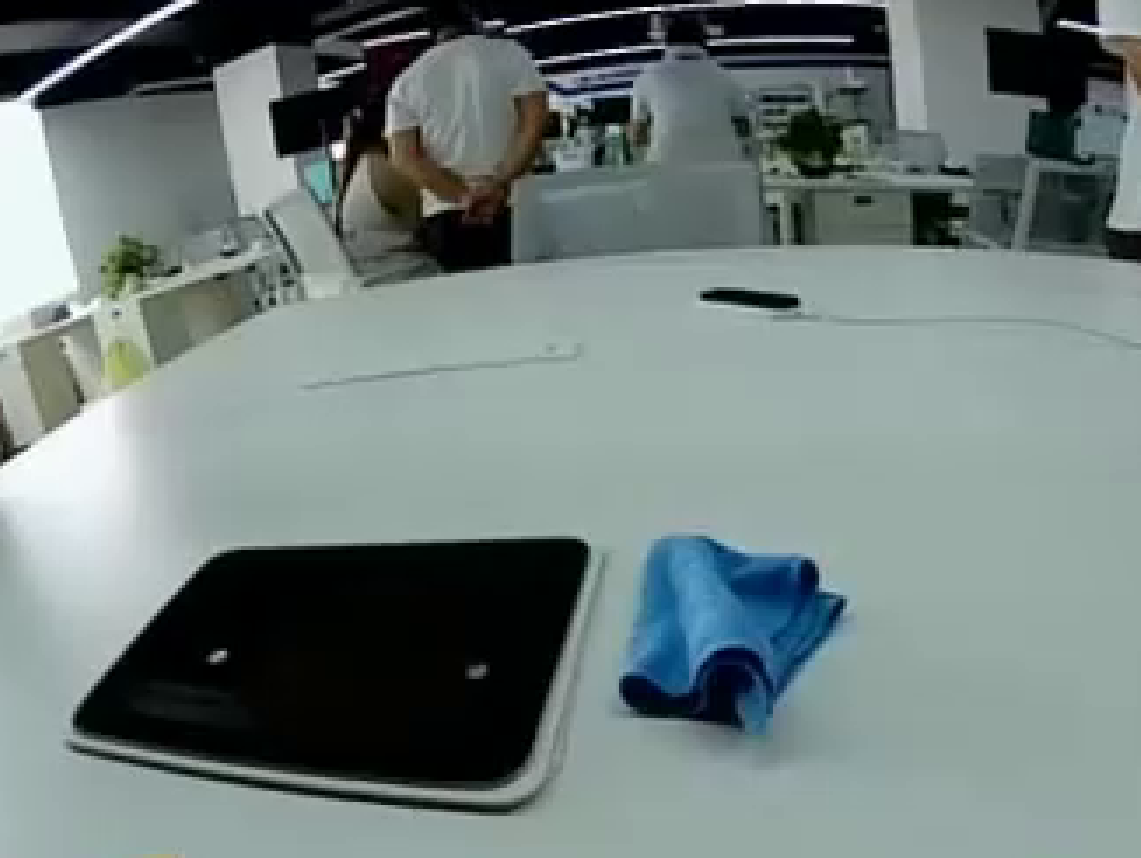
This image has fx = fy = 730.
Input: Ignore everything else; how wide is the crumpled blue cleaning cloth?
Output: 7.2 cm
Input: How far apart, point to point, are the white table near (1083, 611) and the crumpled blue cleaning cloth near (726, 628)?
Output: 16.6 cm
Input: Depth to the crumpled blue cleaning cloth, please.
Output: 23.2 cm
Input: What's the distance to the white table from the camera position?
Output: 24.9 cm
